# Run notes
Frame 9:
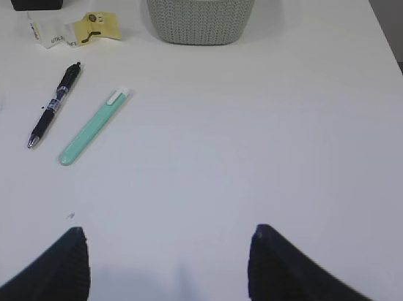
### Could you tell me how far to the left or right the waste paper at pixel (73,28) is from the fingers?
left 118 mm

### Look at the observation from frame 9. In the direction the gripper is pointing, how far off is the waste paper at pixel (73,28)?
432 mm

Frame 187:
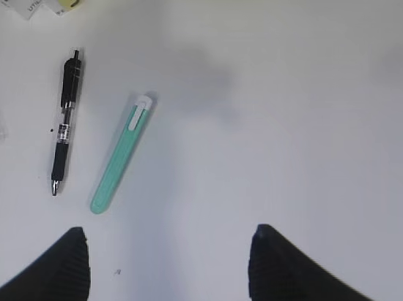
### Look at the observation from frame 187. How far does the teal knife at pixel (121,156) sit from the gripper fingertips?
238 mm

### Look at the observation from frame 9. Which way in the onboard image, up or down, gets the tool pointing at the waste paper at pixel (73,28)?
up

